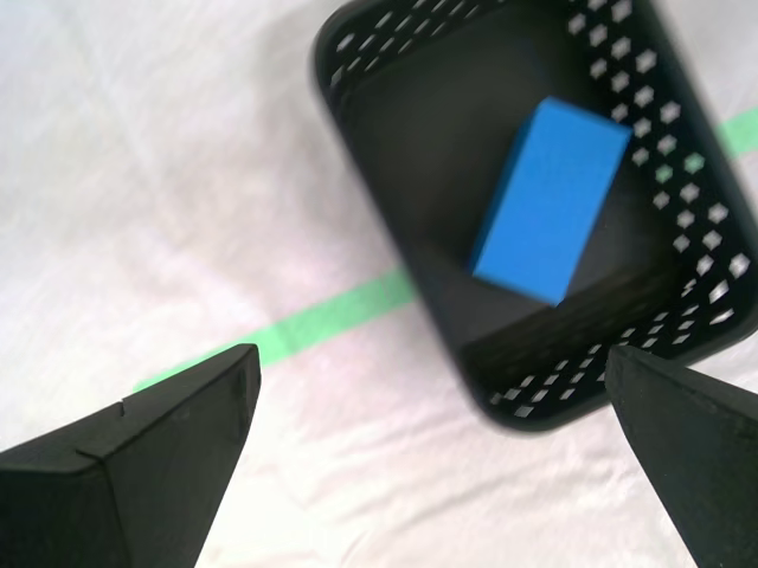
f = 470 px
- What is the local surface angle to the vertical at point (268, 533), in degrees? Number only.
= 90
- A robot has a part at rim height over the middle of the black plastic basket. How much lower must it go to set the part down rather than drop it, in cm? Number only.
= 5.4
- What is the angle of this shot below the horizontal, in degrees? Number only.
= 86
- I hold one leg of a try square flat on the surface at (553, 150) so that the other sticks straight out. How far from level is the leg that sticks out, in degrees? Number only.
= 89
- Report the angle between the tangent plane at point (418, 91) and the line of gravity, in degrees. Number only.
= 90
